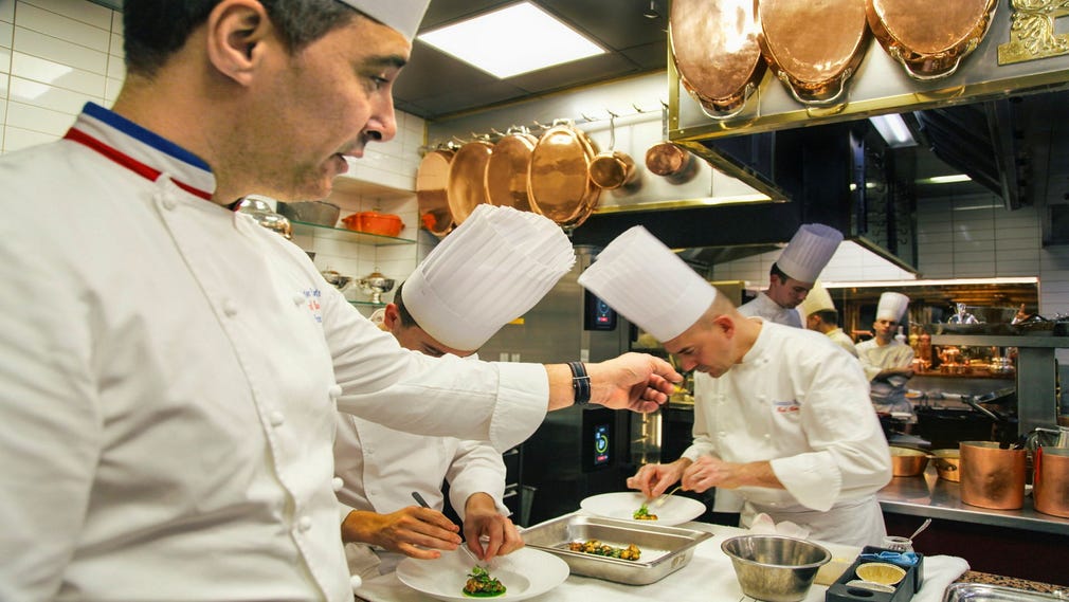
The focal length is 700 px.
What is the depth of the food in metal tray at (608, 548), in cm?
187.9
